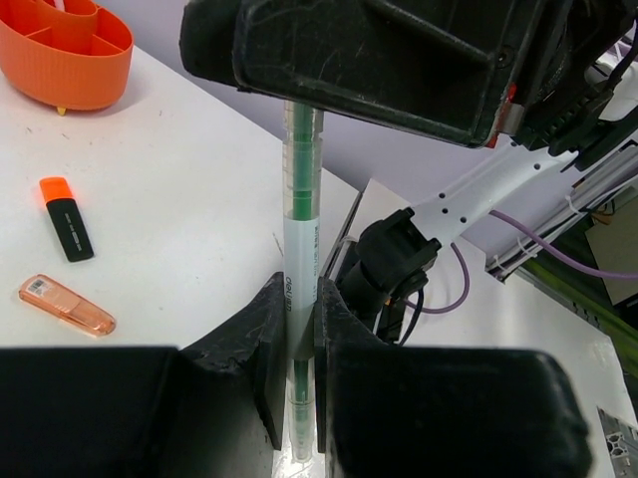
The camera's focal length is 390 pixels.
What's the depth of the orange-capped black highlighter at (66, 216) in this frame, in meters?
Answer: I'd say 0.404 meters.
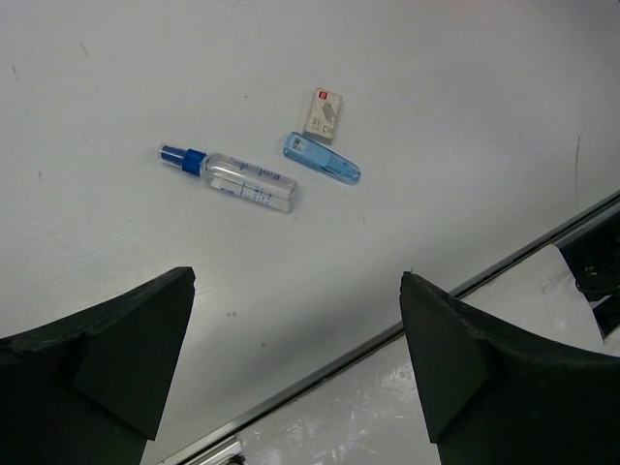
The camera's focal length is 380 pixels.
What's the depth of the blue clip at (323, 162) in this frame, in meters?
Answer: I'd say 0.387 meters.
